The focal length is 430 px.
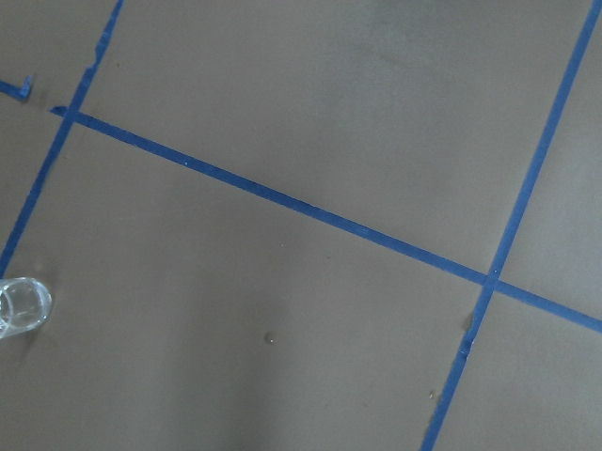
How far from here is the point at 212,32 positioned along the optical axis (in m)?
0.39

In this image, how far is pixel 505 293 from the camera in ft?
1.25

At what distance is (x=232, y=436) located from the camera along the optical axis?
0.37 meters

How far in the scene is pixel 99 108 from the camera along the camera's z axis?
39.0cm

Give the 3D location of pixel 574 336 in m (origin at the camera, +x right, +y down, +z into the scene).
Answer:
(0.238, 0.099, 0.380)

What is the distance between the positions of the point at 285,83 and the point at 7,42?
255 mm

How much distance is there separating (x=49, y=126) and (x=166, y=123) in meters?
0.10

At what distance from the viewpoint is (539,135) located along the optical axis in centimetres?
39.0

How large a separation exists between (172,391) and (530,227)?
344mm

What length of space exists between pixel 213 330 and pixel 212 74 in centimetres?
22.8

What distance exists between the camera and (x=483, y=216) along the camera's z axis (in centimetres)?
38.5

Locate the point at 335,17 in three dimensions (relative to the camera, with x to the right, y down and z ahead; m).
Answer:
(0.030, -0.188, 0.395)

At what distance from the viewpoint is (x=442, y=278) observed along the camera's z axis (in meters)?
0.38

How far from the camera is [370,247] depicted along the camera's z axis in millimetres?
383

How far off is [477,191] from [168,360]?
0.31 metres

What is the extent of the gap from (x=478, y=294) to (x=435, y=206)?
3.39 inches

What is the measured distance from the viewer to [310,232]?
15.12 inches

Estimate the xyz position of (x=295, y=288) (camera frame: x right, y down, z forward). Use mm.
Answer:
(-6, 57, 381)
